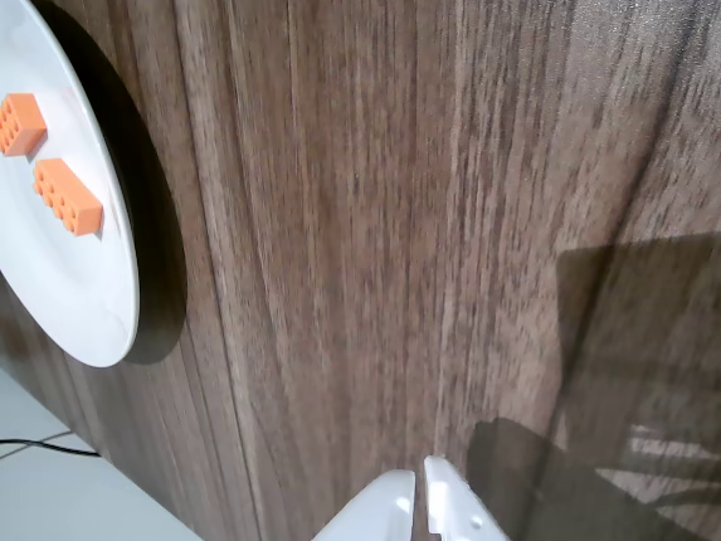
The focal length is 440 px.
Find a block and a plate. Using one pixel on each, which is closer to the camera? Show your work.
Block: at (69, 196), depth ≈ 20.5 cm
Plate: at (88, 325), depth ≈ 25.0 cm
Depths: 20.5 < 25.0
Answer: block
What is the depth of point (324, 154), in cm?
13.2
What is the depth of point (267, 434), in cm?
21.3
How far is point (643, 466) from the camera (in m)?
0.108
